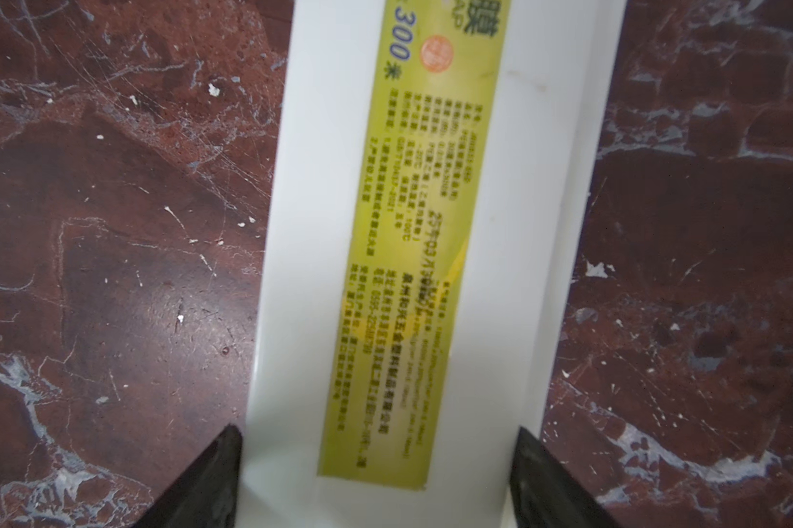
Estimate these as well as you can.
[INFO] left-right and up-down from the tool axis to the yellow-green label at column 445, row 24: right: 17 millimetres; up: 99 millimetres
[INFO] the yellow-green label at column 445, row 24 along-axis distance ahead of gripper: 31 millimetres
